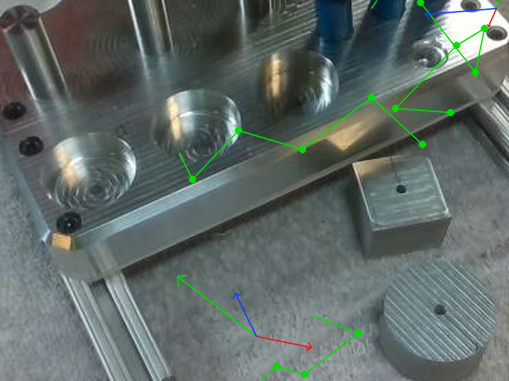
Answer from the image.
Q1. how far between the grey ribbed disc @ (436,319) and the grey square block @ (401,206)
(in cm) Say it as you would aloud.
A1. six centimetres

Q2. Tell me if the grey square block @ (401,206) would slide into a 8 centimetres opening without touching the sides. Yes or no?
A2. yes

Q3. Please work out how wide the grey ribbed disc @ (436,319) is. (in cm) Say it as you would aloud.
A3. five centimetres

